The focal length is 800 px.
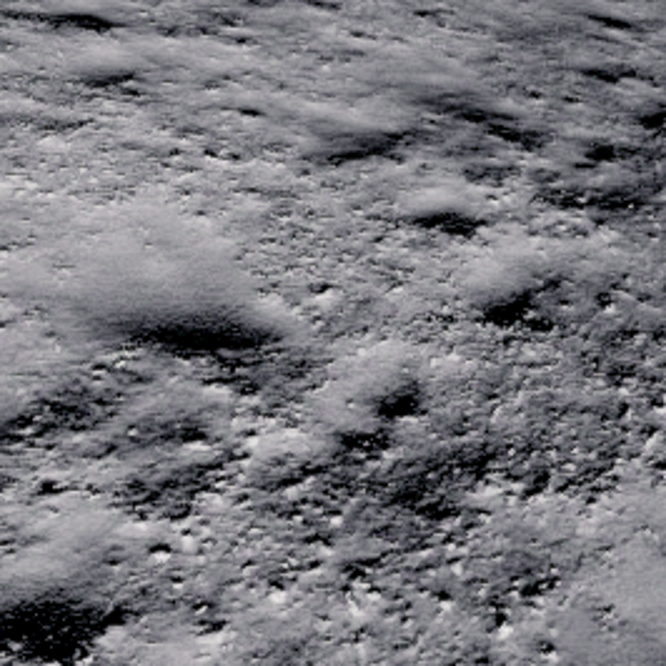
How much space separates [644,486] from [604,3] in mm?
8656

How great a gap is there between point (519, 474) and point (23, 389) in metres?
3.05

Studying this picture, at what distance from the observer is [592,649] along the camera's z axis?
14.7 feet

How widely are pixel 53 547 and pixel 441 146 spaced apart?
4.78 m

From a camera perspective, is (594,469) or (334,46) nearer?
(594,469)

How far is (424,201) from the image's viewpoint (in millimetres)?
6923

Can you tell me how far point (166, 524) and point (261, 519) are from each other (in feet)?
1.65

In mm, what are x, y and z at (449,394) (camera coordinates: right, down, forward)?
(838, 407, 5582)

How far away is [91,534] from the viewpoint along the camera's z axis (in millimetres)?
4685

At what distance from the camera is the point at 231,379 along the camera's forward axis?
542cm

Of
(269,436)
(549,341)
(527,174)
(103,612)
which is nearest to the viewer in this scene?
(103,612)

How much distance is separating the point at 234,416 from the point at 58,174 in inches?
101

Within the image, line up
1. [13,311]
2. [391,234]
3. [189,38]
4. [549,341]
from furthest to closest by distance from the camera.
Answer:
[189,38] > [391,234] > [549,341] > [13,311]

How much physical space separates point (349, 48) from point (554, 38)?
3.07m

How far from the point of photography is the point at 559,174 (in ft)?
24.8

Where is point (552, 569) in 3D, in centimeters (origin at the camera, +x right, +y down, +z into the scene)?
(132, 138, 477)

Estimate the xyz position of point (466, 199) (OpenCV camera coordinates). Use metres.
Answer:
(1.23, -1.22, 7.04)

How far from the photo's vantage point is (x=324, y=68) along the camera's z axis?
817 centimetres

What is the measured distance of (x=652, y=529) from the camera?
497 centimetres

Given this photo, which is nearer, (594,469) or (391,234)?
(594,469)

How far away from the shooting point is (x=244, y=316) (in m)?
5.78

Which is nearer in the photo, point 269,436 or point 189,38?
point 269,436

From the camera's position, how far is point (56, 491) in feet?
15.8
